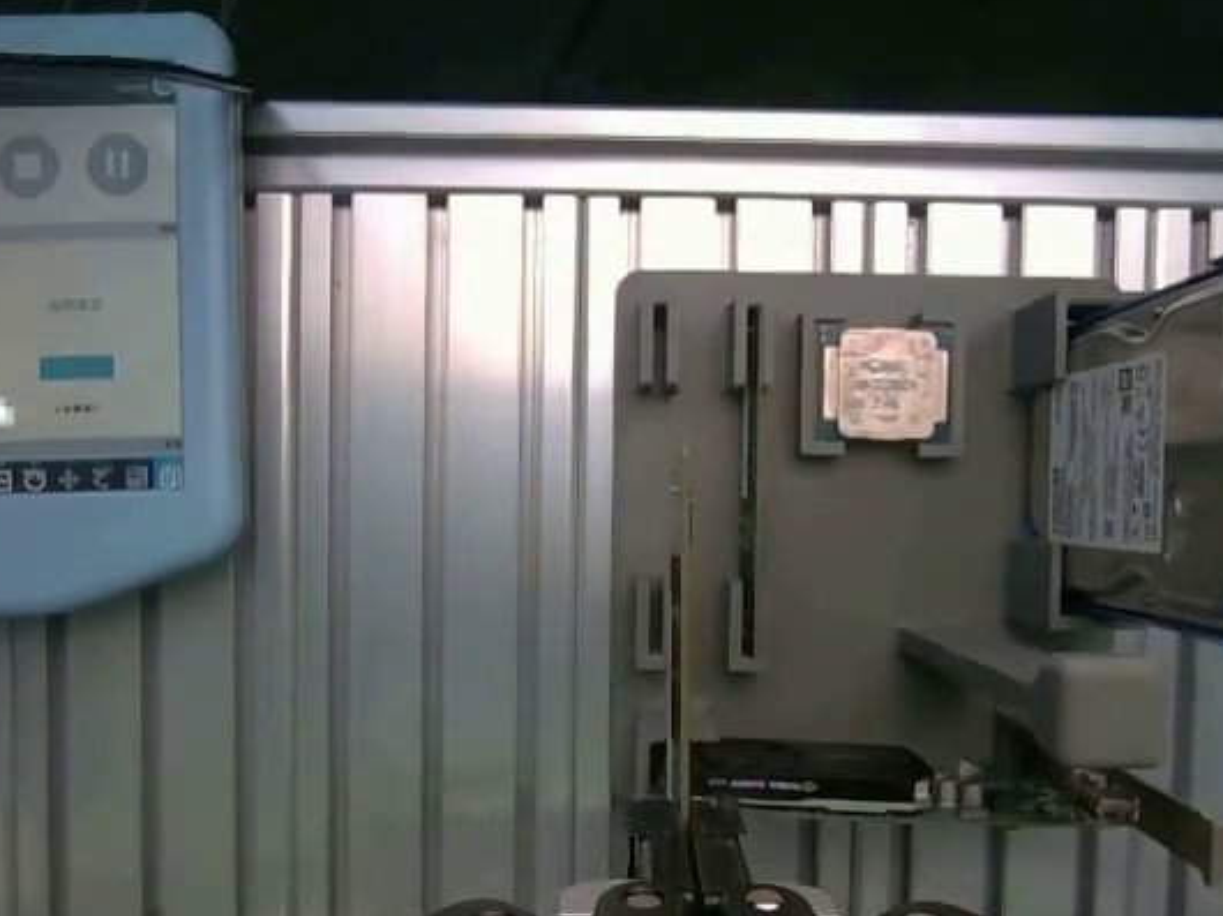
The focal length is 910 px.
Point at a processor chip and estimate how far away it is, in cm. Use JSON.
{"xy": [891, 377], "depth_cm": 35.7}
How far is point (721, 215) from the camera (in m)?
0.38
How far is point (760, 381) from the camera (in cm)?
34.2
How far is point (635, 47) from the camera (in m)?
1.18
